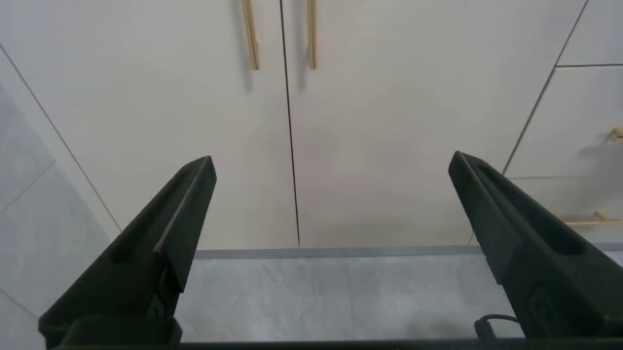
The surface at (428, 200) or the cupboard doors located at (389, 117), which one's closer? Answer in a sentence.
When the cupboard doors located at (389, 117) and the surface at (428, 200) are compared by distance to the camera, the closer is the cupboard doors located at (389, 117).

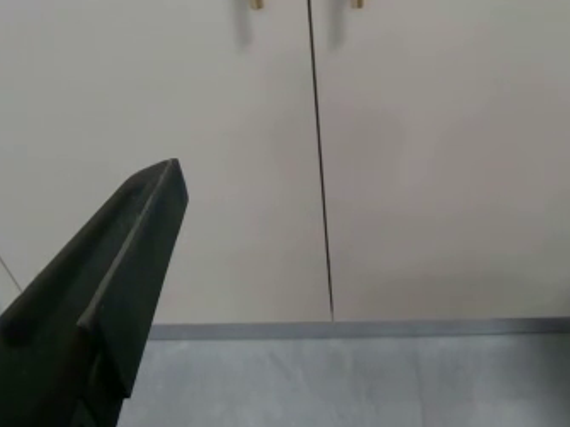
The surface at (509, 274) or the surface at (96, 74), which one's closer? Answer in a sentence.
When the surface at (96, 74) and the surface at (509, 274) are compared by distance to the camera, the closer is the surface at (96, 74).

